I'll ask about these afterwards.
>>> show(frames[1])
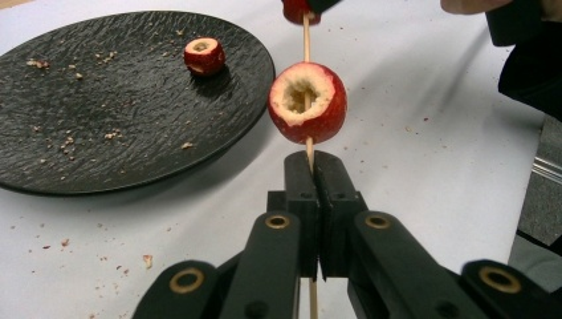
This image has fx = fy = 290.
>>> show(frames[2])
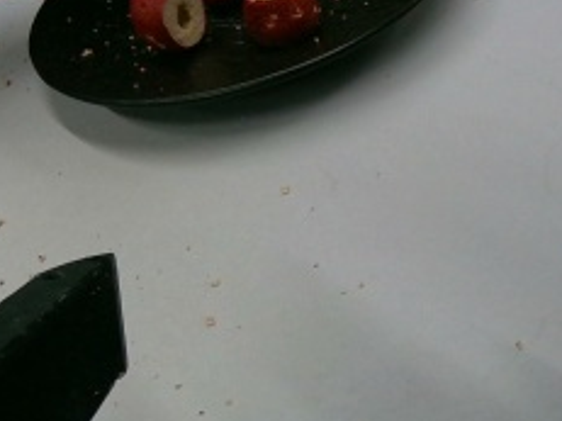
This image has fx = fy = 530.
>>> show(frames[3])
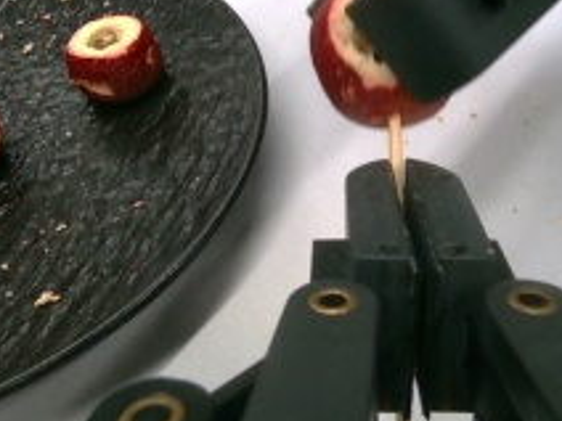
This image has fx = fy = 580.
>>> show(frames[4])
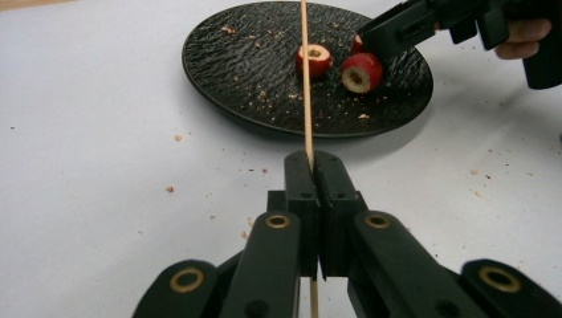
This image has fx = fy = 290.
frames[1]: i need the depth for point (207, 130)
The depth is 185 mm.
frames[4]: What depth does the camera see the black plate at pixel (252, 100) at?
About 207 mm from the camera.
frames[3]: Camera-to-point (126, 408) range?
61 mm, roughly.
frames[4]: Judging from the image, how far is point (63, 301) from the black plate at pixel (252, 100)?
My estimate is 154 mm.
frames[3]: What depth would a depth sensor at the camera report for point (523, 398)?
The depth is 59 mm.
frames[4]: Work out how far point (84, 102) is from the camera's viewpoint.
The depth is 213 mm.
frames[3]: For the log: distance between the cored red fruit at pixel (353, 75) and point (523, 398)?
Somewhere around 56 mm.
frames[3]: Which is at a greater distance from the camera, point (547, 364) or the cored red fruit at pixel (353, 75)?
The cored red fruit at pixel (353, 75) sits farther back.
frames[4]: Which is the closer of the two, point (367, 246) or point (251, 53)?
Point (367, 246) is closer to the camera.
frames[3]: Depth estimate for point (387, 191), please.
Looks like 96 mm.
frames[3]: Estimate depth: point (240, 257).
Looks like 179 mm.
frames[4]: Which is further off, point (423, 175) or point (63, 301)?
Point (423, 175) is further away.
